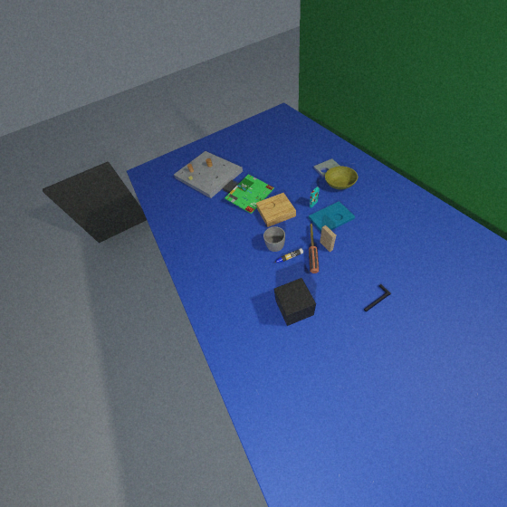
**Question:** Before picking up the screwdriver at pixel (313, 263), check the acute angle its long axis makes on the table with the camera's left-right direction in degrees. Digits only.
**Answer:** 86

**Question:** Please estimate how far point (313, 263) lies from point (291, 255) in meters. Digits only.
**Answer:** 0.06

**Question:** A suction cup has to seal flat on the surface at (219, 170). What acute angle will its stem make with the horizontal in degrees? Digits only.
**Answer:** 90

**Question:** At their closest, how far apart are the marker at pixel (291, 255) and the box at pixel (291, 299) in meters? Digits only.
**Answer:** 0.10

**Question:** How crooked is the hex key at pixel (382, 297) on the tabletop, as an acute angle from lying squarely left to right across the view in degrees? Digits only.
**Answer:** 32

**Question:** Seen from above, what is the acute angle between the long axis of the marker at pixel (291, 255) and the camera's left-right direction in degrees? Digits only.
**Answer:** 22

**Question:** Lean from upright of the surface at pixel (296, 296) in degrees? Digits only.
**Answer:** 90

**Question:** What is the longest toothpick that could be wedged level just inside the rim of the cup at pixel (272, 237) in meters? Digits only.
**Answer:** 0.06

